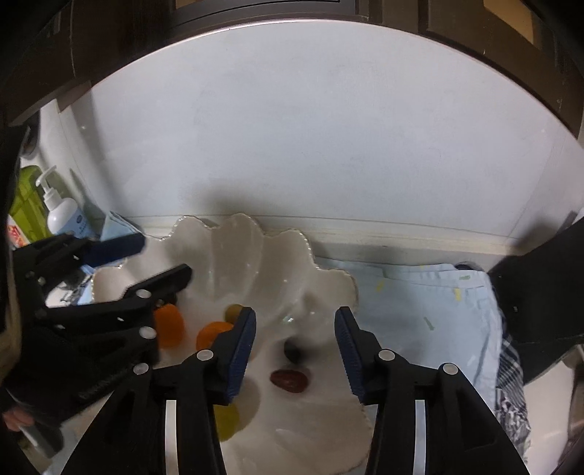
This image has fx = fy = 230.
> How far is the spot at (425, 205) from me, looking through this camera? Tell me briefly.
Maybe 20.1 cm.
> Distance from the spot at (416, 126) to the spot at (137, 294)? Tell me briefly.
Just about 22.4 cm.
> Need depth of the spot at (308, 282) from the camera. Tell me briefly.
Looks like 19.2 cm.
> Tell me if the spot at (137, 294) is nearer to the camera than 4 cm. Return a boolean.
false
